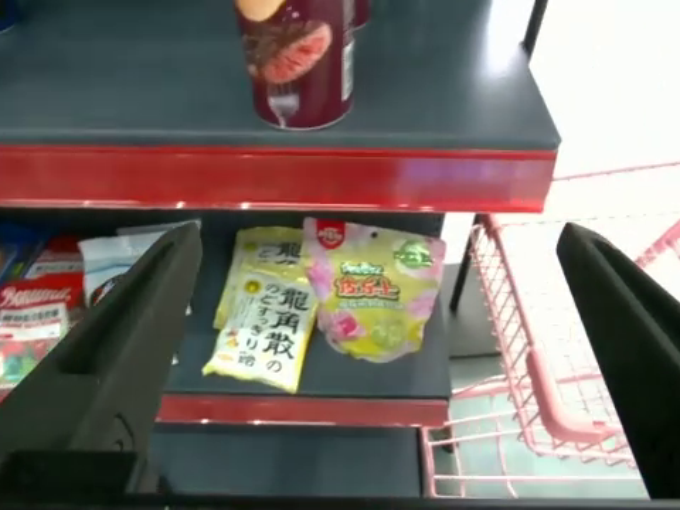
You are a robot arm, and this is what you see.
Depth reading at the spot at pixel (x=435, y=417)? Tell me briefly.
0.628 m.
Please give distance of the spot at pixel (x=403, y=193) from the spot at pixel (x=346, y=224). Tell me briefly.
The distance is about 0.260 m.
Estimate depth: the spot at pixel (x=255, y=77). Tell me briefly.
0.275 m.
distance camera the spot at pixel (x=293, y=72)
Tell me briefly.
Around 0.261 m.
Quick check: how far is the spot at pixel (x=435, y=417) from the spot at pixel (x=337, y=319)? Tell me briefly.
They're about 0.189 m apart.
Estimate how far the spot at pixel (x=293, y=72) lies from the spot at pixel (x=255, y=77) in the physical scene. Tell me briefly.
They're about 0.028 m apart.
Which of these two is further from the camera: the spot at pixel (x=309, y=339), the spot at pixel (x=403, y=193)? Tell me briefly.
The more distant is the spot at pixel (x=309, y=339).
Could you estimate how far the spot at pixel (x=337, y=319) is from the camera? Tell me briefly.
The depth is 0.606 m.
